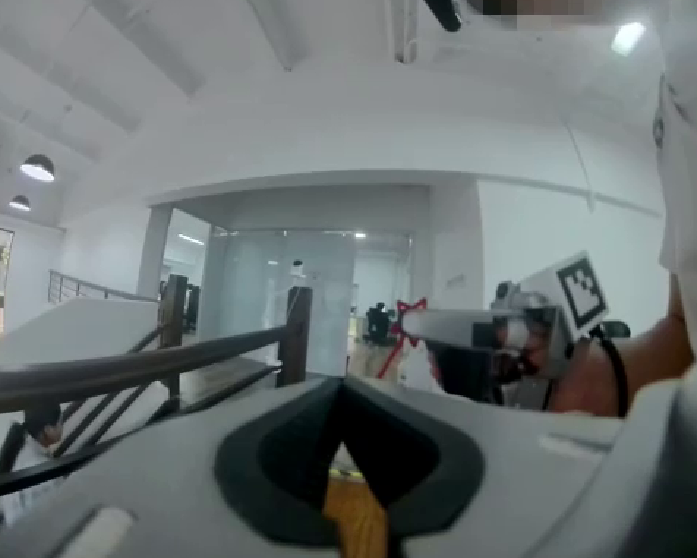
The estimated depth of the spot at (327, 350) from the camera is 3.61 metres.
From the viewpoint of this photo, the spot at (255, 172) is 1.73 metres away.
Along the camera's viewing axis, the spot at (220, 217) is 3.76 metres out.
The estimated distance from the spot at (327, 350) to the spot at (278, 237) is 2.24 metres.
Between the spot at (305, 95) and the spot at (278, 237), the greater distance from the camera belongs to the spot at (278, 237).
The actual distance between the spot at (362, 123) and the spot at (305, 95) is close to 0.75 metres.
